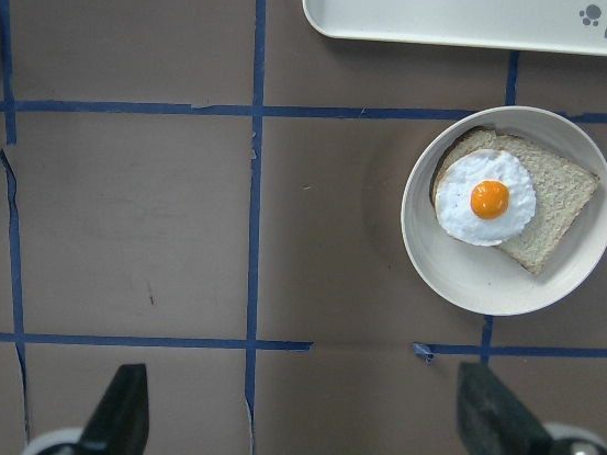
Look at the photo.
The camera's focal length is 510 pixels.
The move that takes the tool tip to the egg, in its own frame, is 19cm to the right, 2cm up and 31cm forward.
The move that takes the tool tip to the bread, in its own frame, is 27cm to the right, 3cm up and 32cm forward.
